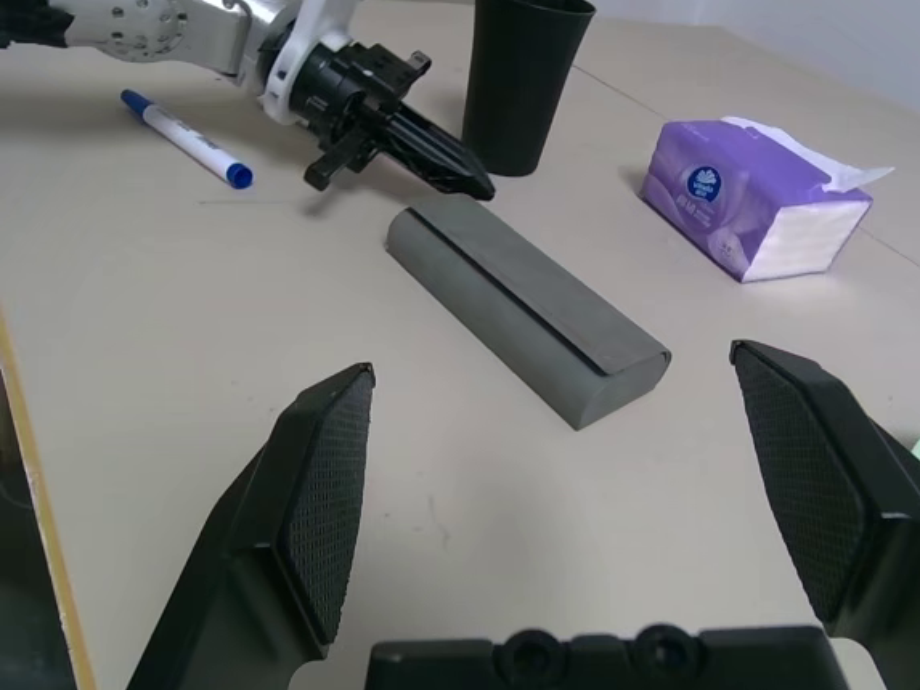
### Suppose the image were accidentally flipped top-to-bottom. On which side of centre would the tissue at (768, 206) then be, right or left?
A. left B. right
B

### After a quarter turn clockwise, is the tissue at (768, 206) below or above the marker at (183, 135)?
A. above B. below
B

